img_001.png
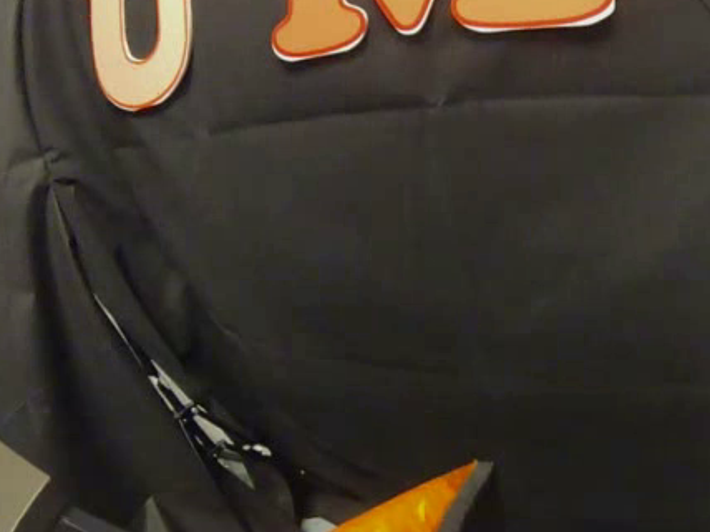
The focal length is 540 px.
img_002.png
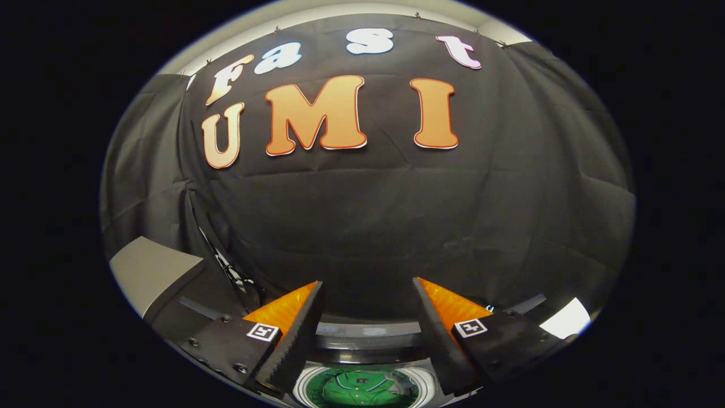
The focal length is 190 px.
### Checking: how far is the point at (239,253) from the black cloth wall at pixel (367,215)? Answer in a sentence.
Between the point at (239,253) and the black cloth wall at pixel (367,215), the distance is 85.2 centimetres.

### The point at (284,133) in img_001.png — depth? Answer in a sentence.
The point at (284,133) in img_001.png is at a depth of 65.3 centimetres.

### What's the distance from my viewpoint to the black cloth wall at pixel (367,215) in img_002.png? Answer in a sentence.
The black cloth wall at pixel (367,215) in img_002.png appears at a camera distance of 65.3 centimetres.

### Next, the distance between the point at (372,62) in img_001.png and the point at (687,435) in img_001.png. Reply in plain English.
Straight-line distance, the point at (372,62) in img_001.png to the point at (687,435) in img_001.png: 64.2 centimetres.

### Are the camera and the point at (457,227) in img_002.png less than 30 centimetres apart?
No.

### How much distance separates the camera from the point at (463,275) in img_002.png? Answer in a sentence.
The point at (463,275) in img_002.png has a depth from the camera of 72.8 centimetres.

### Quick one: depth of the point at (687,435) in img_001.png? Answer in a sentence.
The point at (687,435) in img_001.png lies at roughly 56.7 centimetres from the camera.

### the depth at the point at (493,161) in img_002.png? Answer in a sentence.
The distance between the camera and the point at (493,161) in img_002.png comes out to 55.2 centimetres.

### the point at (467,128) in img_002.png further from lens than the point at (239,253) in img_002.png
No.

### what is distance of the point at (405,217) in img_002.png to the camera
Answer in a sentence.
The range from the camera to the point at (405,217) in img_002.png is 64.4 centimetres.

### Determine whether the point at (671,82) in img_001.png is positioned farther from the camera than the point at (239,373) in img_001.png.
No.

